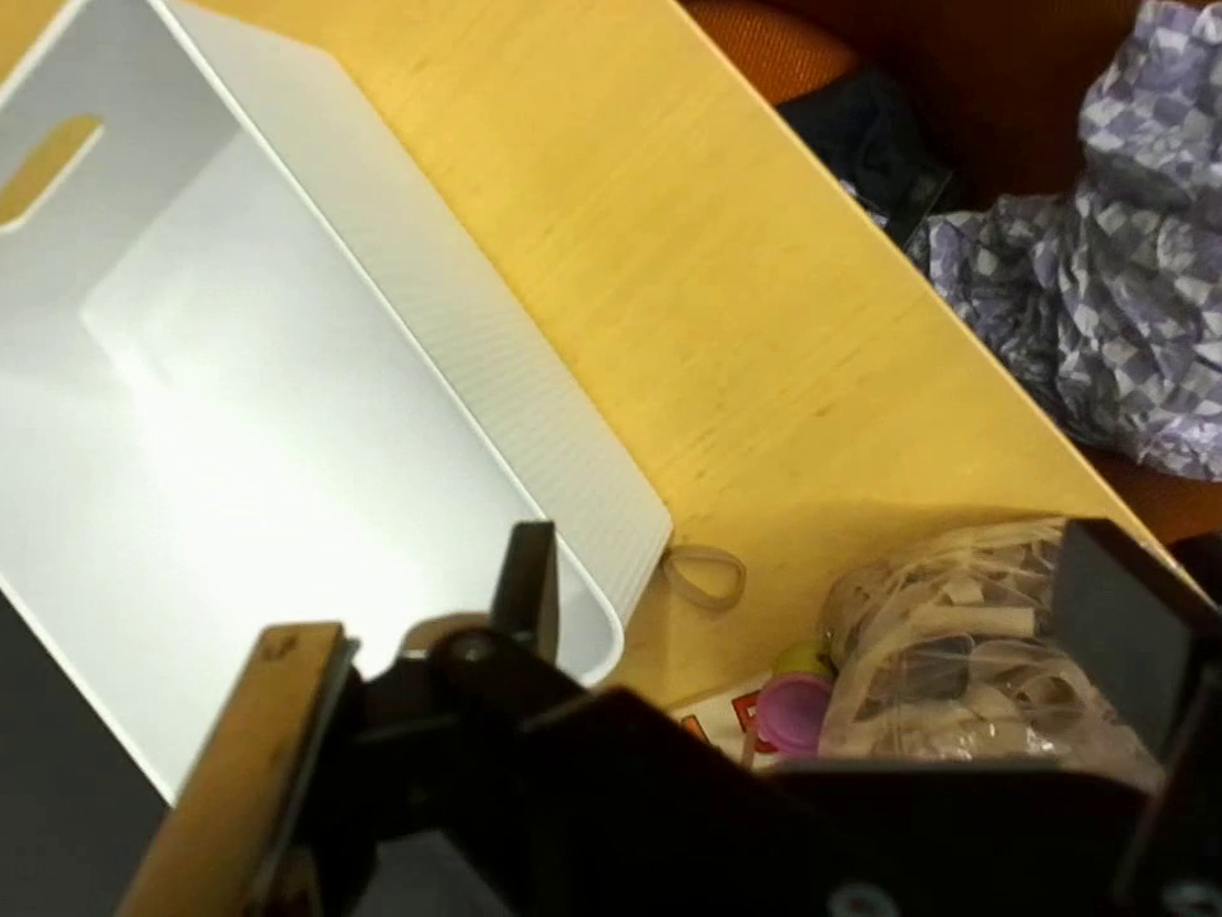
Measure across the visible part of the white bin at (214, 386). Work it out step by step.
Real size: about 30.9 cm
Edge pixels: (6, 592), (469, 238)
Size in pixels = sqrt((469 - 6)^2 + (592 - 238)^2) = 583 px
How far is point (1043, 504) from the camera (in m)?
0.507
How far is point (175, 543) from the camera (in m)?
0.602
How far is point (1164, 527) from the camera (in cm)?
55.3
